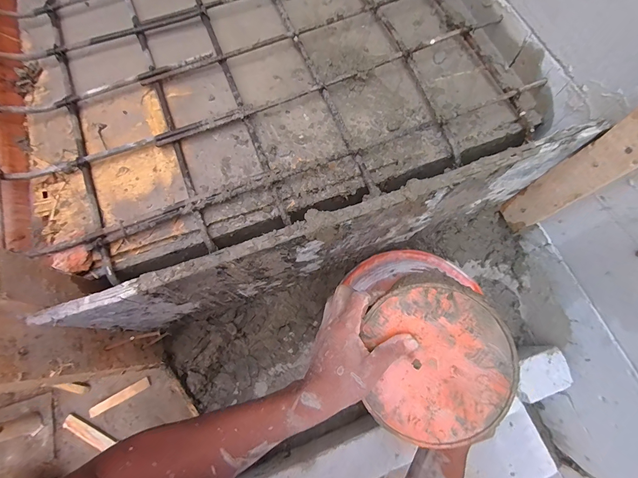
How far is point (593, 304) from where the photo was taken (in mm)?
541

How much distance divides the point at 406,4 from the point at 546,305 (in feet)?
2.199

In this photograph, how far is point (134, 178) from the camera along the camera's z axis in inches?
18.78

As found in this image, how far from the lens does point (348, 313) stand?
1.168ft

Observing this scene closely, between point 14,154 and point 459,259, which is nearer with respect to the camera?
point 14,154

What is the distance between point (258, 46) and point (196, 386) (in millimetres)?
655

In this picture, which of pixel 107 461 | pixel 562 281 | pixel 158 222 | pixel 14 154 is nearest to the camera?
pixel 107 461

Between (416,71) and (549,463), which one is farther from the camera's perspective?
(549,463)

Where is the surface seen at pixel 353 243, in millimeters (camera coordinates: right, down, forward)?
(53, 7, 465)

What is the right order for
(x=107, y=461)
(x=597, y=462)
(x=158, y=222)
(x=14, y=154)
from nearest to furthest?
(x=107, y=461), (x=158, y=222), (x=14, y=154), (x=597, y=462)

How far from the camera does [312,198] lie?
469 millimetres

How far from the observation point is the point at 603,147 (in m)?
0.398

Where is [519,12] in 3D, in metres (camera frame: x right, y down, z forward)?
(0.326, -0.367, 0.496)

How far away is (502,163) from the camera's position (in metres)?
0.382

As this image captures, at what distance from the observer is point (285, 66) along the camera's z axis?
548mm

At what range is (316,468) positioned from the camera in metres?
0.573

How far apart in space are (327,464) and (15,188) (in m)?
0.692

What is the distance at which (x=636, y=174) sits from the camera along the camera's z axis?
41.0 cm

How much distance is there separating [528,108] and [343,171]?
13.51 inches

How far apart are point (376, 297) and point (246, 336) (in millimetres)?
353

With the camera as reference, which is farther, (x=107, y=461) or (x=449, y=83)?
(x=449, y=83)

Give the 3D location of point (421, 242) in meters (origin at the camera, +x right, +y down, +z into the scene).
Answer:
(0.208, 0.008, 0.623)
